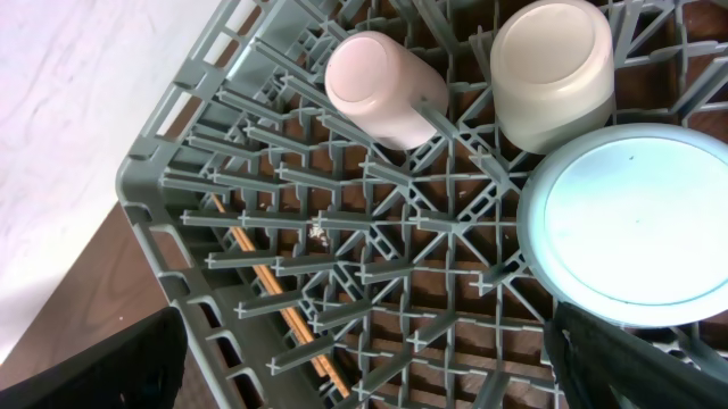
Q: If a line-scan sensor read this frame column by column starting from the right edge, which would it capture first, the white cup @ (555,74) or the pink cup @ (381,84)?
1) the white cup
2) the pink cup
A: 1
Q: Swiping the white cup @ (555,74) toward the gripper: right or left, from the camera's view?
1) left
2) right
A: 1
